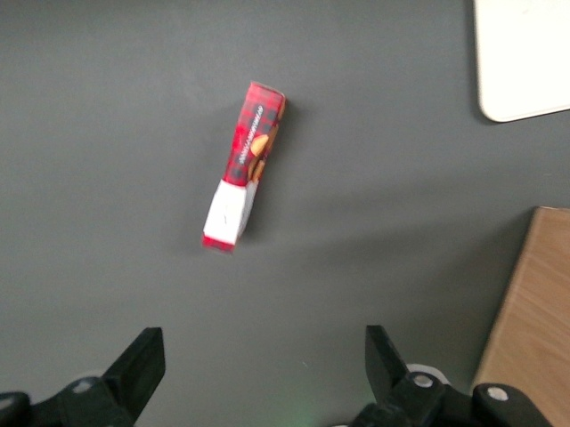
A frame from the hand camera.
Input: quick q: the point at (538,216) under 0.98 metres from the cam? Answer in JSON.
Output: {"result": true}
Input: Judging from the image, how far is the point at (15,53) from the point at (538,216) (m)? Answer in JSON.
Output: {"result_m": 0.782}
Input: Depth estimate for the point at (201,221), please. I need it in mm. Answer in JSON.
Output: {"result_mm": 535}
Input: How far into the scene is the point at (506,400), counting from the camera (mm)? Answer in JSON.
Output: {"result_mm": 91}
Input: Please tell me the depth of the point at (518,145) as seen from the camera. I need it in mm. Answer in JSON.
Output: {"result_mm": 499}
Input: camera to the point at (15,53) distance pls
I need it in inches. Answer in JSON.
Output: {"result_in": 18.5}
